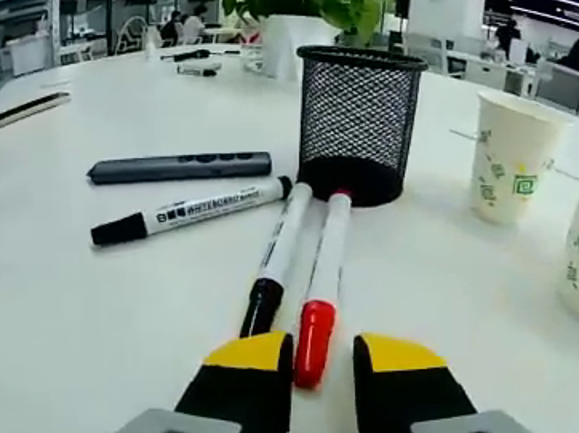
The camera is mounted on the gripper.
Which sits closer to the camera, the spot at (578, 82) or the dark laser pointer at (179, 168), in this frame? dark laser pointer at (179, 168)
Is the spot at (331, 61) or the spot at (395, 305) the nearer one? spot at (395, 305)
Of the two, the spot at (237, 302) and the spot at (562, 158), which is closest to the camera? spot at (237, 302)
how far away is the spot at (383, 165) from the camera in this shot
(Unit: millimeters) 210
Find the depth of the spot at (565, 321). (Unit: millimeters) 126
